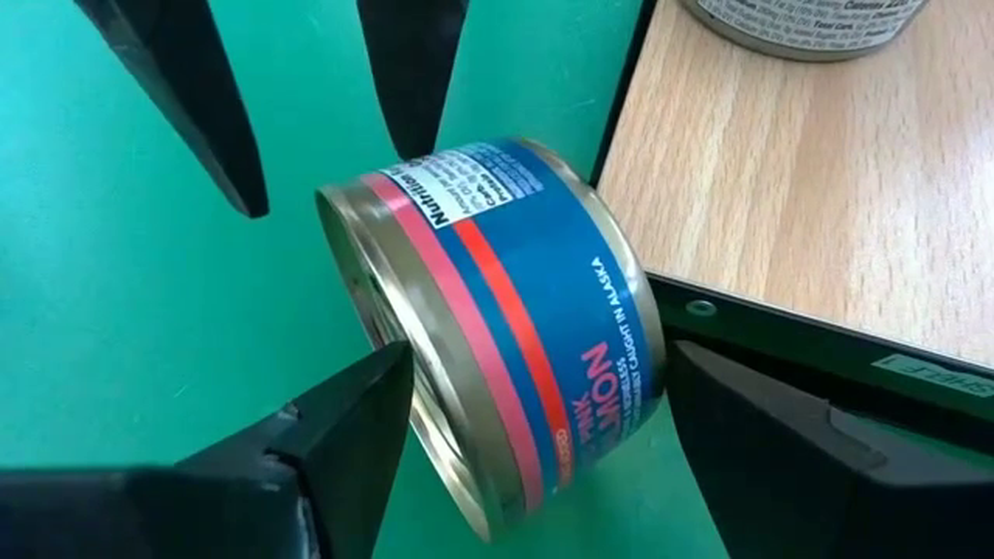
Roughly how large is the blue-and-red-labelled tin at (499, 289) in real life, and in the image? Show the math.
Real size ~ 6.9 cm
Endpoints: (434, 156), (585, 466)
Apparent size = sqrt((585 - 434)**2 + (466 - 156)**2) = 345 px
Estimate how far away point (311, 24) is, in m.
0.25
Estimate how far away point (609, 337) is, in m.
0.09
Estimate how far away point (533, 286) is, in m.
0.09
